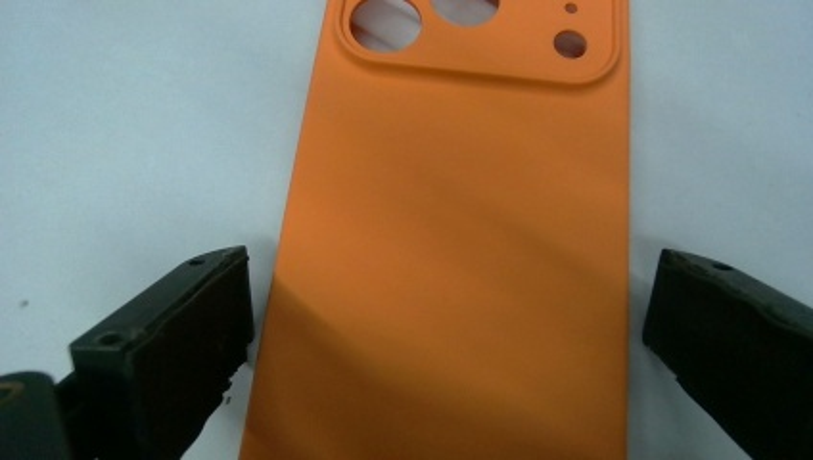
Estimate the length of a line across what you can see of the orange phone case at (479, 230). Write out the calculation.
True size ≈ 7.3 cm
Edges: (282, 230), (627, 230)
Size in the image = 627 - 282 = 345 px
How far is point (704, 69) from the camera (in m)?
0.11
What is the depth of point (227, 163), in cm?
10.5
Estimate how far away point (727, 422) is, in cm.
6.8
